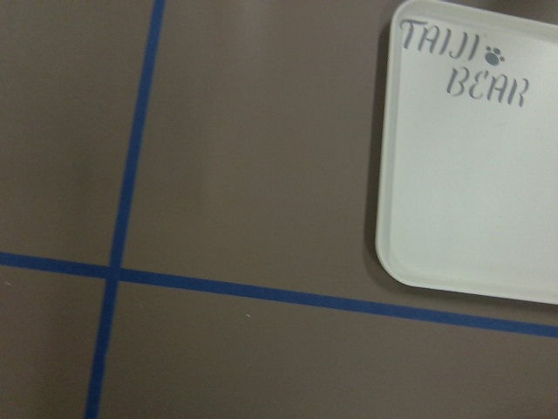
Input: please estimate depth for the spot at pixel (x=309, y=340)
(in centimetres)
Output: It's about 33.5 centimetres away.
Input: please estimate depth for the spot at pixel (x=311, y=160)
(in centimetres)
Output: It's about 35.8 centimetres away.
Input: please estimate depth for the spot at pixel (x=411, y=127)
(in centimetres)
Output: It's about 37.2 centimetres away.
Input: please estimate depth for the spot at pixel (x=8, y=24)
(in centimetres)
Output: It's about 34.9 centimetres away.
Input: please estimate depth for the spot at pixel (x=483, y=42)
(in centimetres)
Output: It's about 39.6 centimetres away.
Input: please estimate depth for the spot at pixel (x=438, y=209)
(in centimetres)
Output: It's about 36.1 centimetres away.
